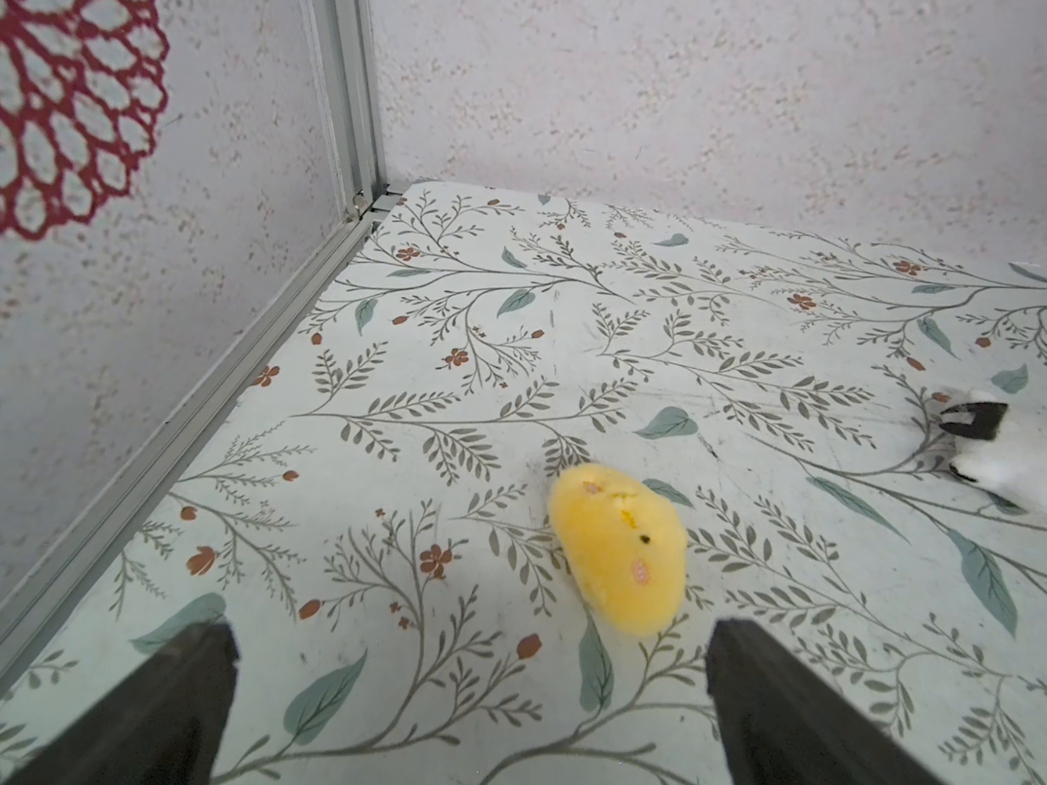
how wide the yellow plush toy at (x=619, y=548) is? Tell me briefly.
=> Around 4.5 cm, I'd say.
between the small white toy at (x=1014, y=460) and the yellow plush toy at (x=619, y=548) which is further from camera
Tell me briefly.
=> Farther: the small white toy
